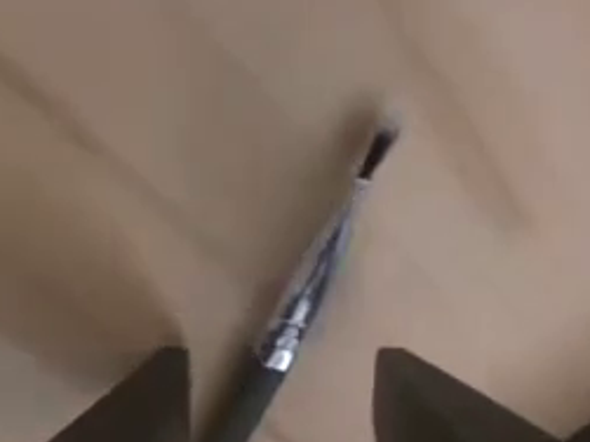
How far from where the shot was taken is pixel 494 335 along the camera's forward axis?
13.7 centimetres

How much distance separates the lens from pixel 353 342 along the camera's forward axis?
0.415 ft

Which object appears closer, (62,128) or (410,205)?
(62,128)

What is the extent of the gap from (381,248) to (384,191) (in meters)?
0.010

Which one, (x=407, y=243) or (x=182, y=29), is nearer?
(x=182, y=29)

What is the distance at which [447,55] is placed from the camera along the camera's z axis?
104 mm

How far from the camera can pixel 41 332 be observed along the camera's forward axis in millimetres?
103

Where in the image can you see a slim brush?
[299,304]

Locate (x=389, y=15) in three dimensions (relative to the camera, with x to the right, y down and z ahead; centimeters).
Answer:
(1.1, -2.5, 9.7)

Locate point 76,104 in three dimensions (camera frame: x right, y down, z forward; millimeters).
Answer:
(-26, -14, 88)

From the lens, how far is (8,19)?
8.0cm

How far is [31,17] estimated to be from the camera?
8.1cm

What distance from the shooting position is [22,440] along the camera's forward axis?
0.112 m

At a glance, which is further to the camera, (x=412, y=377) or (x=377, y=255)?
(x=377, y=255)

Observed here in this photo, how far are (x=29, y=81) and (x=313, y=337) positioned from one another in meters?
0.061

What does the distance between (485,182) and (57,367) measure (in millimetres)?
69

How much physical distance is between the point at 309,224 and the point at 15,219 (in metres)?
0.041

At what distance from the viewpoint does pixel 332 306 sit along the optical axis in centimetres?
12.1
